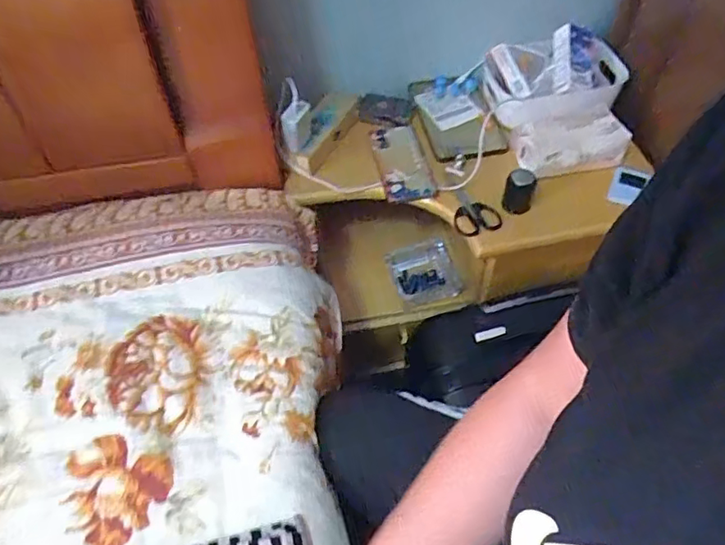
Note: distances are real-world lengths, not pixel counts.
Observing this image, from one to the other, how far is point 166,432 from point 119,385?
0.08 metres

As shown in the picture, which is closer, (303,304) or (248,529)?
(248,529)

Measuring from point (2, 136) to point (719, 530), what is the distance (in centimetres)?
81.2

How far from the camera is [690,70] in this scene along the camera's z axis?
781 millimetres

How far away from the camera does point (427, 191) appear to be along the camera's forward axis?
2.653ft

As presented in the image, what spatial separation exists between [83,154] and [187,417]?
395mm

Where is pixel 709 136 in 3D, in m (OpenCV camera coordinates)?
(0.152, -0.060, 0.245)

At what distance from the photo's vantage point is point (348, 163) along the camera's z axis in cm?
90.0

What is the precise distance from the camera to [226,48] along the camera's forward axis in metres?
0.69

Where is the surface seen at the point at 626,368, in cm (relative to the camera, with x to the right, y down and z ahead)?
(12.2, 4.4, 25.7)

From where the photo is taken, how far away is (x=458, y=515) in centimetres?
38.4

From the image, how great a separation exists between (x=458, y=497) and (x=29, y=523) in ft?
1.36

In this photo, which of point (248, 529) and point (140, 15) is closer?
point (248, 529)

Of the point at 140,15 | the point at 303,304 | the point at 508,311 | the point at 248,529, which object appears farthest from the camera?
the point at 508,311

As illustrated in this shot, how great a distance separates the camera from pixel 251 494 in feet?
1.74

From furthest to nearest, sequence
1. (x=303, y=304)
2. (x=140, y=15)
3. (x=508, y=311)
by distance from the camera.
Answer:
(x=508, y=311), (x=303, y=304), (x=140, y=15)

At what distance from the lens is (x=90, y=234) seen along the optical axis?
0.72 metres

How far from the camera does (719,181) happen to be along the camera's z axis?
23.3 centimetres

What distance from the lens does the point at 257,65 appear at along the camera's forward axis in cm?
74.8

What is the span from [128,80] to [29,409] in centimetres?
38.7

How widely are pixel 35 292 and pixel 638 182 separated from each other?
32.94 inches

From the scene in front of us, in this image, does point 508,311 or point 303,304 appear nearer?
point 303,304

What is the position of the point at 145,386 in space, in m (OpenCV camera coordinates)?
(-0.232, 0.121, 0.596)
